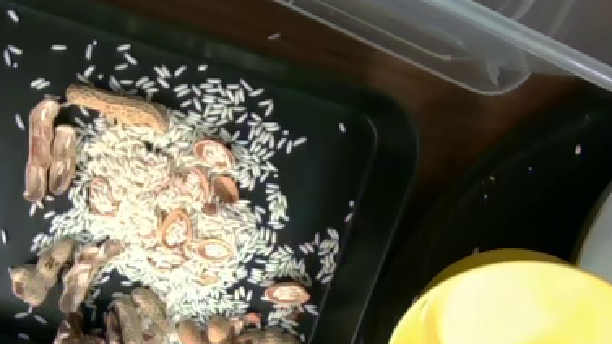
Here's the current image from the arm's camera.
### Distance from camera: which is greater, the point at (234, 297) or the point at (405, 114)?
My answer is the point at (234, 297).

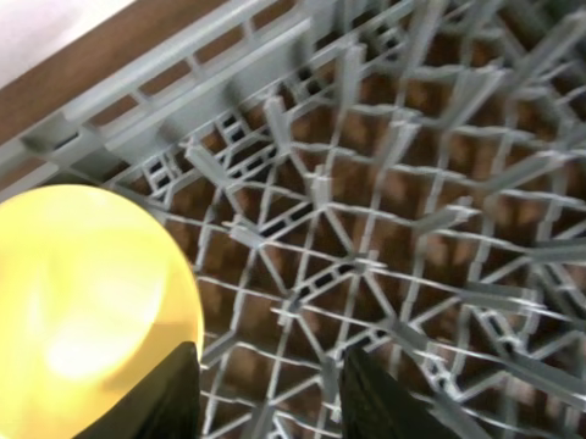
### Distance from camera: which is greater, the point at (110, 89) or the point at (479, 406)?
My answer is the point at (479, 406).

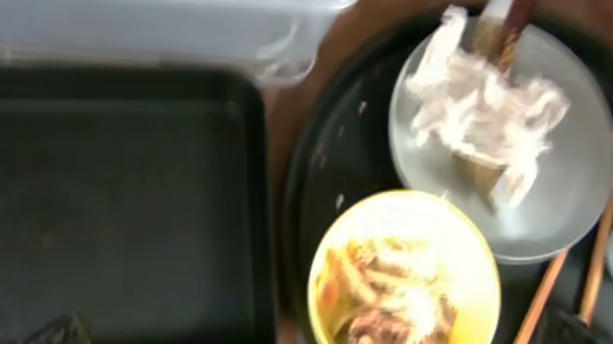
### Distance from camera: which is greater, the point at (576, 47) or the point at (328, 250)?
My answer is the point at (576, 47).

